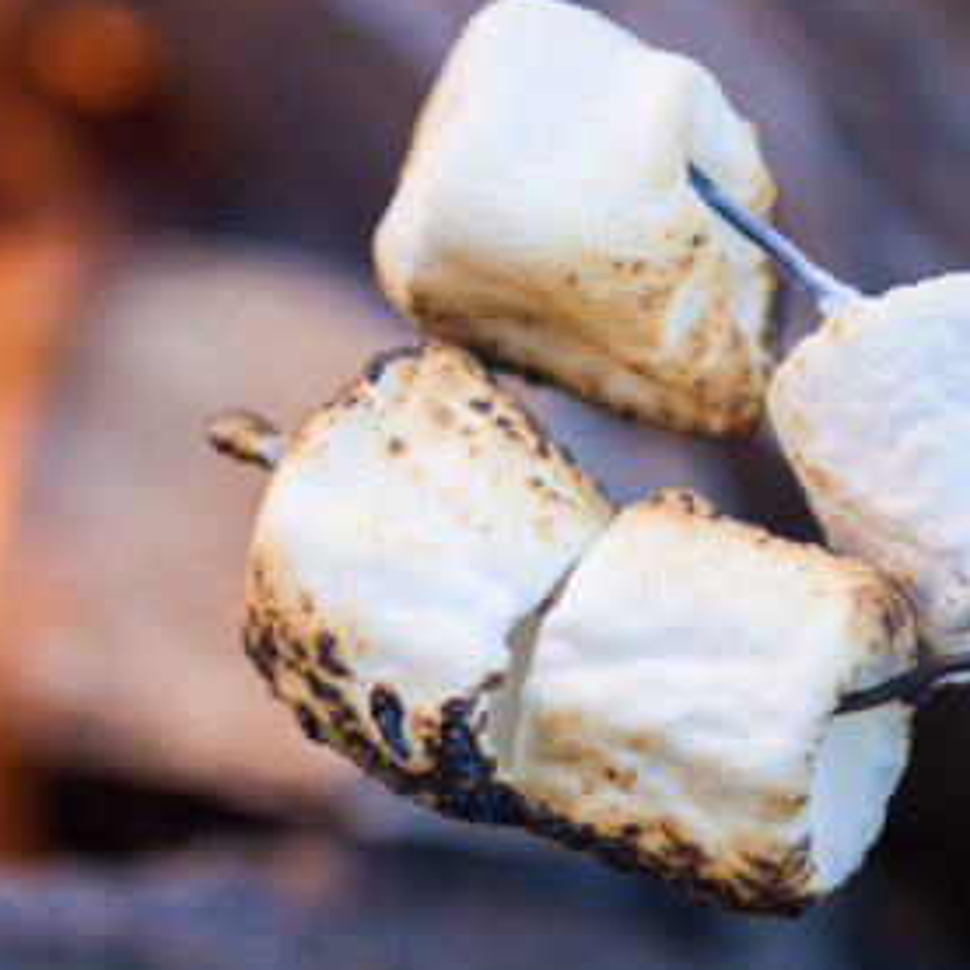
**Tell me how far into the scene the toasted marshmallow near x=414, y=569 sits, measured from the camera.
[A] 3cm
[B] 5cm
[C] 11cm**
[C]

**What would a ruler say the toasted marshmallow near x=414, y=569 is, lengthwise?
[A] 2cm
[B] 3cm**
[B]

